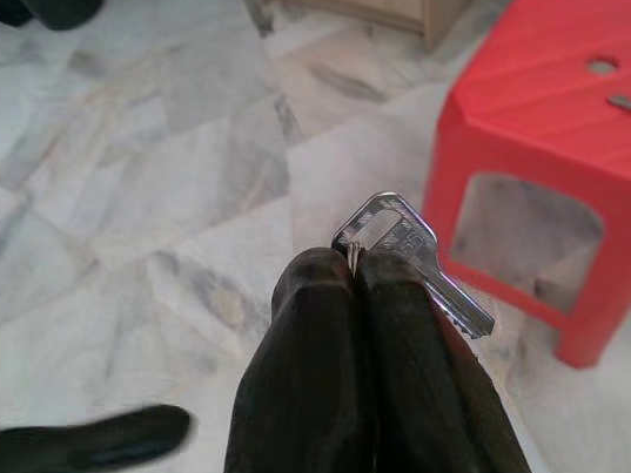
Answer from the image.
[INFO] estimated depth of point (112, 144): 127.7 centimetres
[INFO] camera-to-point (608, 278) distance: 55.7 centimetres
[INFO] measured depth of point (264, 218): 104.5 centimetres
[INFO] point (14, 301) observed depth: 110.6 centimetres
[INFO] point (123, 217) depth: 114.5 centimetres
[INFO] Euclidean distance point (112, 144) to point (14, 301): 45.4 centimetres
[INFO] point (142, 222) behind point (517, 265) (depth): 24.6 centimetres
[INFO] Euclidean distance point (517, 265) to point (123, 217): 88.5 centimetres
